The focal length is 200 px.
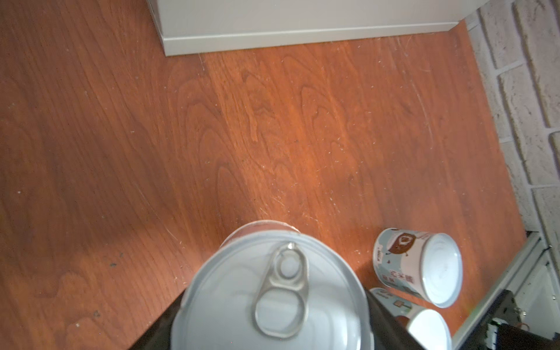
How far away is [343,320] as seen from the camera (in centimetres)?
7.8

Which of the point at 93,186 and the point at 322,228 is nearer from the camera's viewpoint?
the point at 93,186

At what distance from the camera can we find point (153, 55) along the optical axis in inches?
7.19

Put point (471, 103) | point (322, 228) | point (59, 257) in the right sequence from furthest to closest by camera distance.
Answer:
point (471, 103) → point (322, 228) → point (59, 257)

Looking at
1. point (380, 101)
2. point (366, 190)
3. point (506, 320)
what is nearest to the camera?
point (366, 190)

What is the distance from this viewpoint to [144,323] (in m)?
0.16

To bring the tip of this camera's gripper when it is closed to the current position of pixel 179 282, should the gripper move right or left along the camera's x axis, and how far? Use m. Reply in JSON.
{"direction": "left", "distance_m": 0.084}

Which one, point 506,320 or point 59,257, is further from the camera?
point 506,320

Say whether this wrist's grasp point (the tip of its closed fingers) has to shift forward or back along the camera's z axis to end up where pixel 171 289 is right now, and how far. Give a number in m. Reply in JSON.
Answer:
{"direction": "forward", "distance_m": 0.077}

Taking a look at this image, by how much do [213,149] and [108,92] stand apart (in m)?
0.10

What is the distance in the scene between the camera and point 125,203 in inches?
6.46

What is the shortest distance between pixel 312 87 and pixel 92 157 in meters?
0.24

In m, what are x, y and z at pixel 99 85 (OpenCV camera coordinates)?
(-0.147, -0.076, 0.165)

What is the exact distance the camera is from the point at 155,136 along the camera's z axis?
177 mm

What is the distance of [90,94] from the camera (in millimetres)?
162

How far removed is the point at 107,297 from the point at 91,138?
0.12 meters

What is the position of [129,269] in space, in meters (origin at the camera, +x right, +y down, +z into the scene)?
(-0.119, 0.066, 0.161)

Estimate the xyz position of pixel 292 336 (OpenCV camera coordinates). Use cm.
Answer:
(0.7, 5.4, 7.4)

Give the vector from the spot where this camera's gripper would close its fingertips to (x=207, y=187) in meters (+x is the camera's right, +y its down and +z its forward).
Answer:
(-0.065, -0.046, 0.096)

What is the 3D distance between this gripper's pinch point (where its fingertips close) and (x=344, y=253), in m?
0.18

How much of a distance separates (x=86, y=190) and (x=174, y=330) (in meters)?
0.15

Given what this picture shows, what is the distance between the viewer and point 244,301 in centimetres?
7.2

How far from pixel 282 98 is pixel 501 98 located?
570 mm

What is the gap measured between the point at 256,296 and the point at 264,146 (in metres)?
0.16

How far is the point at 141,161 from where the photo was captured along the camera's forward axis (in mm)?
171

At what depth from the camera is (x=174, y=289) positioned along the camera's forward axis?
17.2cm

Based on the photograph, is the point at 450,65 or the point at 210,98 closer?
the point at 210,98
